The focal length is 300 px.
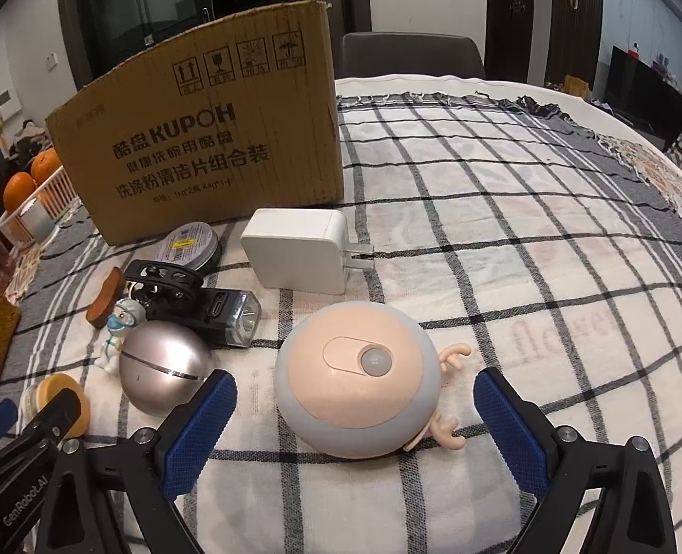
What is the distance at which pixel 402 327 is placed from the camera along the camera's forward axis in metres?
0.118

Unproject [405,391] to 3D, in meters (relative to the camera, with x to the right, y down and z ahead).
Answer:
(0.023, 0.041, 0.101)

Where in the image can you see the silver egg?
(167, 372)

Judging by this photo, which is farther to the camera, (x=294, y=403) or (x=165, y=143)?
(x=165, y=143)

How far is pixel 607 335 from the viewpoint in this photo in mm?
127

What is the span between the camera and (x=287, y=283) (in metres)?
0.171

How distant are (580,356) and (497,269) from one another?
76 mm

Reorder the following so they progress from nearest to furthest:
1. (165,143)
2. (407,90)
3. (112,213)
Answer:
1. (165,143)
2. (112,213)
3. (407,90)

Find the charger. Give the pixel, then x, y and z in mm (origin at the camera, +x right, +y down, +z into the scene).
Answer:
(301,253), at (-20, -12, 149)

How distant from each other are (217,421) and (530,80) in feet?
10.568

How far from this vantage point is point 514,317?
0.146 meters

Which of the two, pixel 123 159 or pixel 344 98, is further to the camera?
pixel 344 98

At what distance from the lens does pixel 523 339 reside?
0.137m

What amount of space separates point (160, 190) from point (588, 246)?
0.333 meters

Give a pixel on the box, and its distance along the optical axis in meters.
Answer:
[203,145], 0.171 meters

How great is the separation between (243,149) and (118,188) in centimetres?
11.3

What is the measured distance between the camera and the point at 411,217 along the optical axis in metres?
0.209

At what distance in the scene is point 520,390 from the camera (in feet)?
0.393

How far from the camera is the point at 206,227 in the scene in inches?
7.85

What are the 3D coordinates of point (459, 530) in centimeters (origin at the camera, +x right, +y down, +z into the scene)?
(4.7, 10.3, 8.3)
